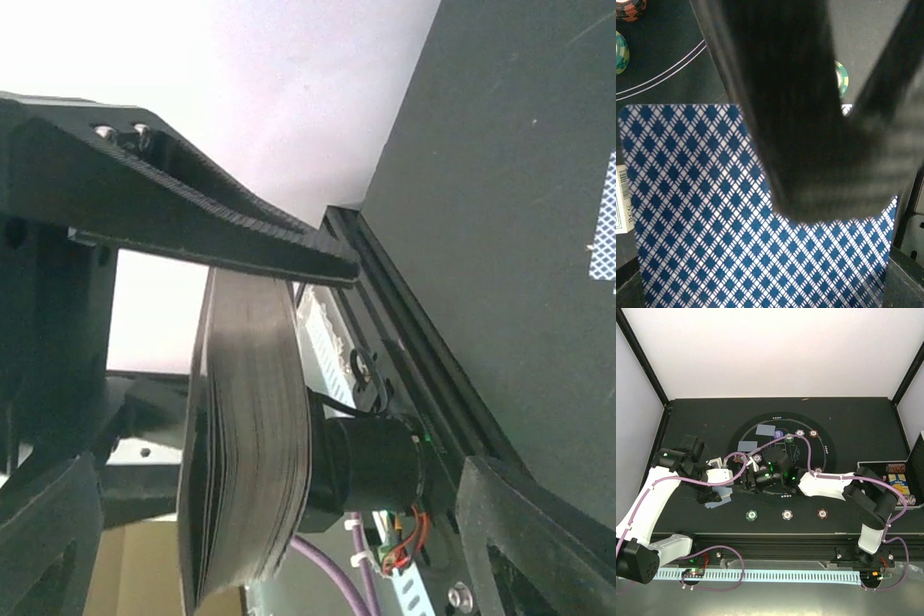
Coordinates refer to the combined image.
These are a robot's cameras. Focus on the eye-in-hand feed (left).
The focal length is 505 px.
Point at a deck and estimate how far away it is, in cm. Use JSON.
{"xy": [246, 449], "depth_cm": 8.6}
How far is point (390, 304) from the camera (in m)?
0.421
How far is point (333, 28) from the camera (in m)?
0.455
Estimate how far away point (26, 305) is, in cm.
11.7
